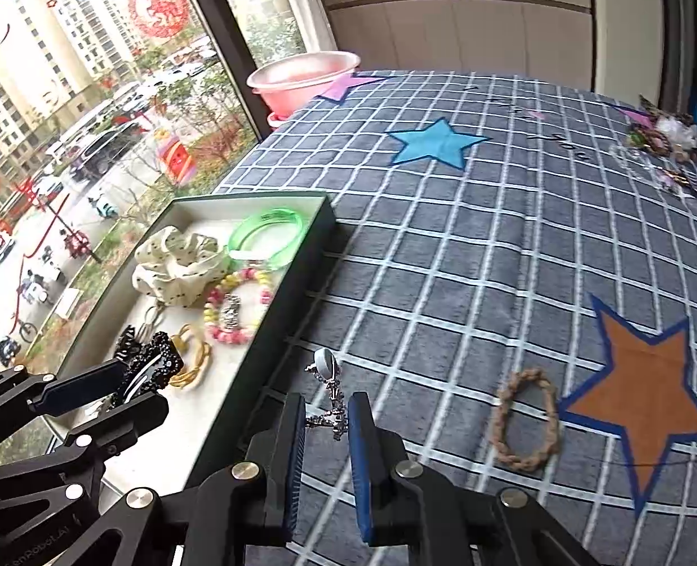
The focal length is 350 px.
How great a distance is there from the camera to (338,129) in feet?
1.525

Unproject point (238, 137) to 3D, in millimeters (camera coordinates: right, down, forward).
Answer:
(-425, -590, 1252)

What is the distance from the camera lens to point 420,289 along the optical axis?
0.261 meters

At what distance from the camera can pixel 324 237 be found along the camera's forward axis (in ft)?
0.997

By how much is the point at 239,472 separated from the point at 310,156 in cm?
41.7

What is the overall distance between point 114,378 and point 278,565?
14.8cm

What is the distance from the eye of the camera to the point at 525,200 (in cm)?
29.6

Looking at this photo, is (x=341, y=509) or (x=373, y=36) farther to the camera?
(x=373, y=36)

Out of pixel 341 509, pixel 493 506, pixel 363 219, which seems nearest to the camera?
pixel 493 506

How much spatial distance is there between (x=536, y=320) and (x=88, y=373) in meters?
0.287

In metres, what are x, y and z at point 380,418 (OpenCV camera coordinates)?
(0.021, 0.084, 0.205)

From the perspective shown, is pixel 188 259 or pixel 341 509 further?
pixel 188 259

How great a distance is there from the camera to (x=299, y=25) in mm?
1279

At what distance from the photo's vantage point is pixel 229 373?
0.804 feet

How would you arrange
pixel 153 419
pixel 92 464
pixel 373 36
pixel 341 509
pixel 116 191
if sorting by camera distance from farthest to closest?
1. pixel 373 36
2. pixel 116 191
3. pixel 341 509
4. pixel 153 419
5. pixel 92 464

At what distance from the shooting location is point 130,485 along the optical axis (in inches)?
7.73

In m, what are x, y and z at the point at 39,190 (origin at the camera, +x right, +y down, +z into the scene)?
(-0.783, -0.269, 0.604)

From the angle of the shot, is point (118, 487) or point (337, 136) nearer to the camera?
point (118, 487)

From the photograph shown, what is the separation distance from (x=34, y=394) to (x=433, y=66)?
168.2cm

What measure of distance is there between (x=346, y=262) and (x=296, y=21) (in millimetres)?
1587

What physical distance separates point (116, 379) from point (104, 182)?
0.911m

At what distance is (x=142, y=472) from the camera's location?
0.203 metres

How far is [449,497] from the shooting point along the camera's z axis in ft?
0.214
